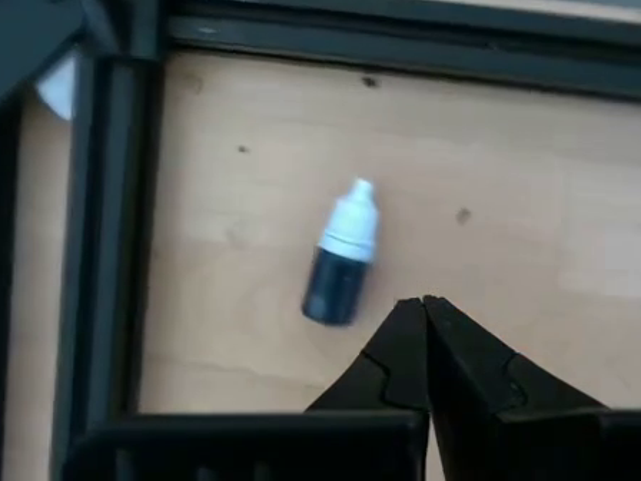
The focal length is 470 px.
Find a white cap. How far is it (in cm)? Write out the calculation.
Location: (349, 235)
Edge pixels: (343, 256), (372, 188)
Size in pixels = sqrt((372 - 343)**2 + (256 - 188)**2) = 74 px
Real size ~ 2.4 cm
Depth = focal length * real size / size in pixels = 470 * 2.4 / 74 = 15.2 cm
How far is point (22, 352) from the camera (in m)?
0.180
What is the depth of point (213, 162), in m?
0.163
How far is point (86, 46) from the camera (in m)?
0.143
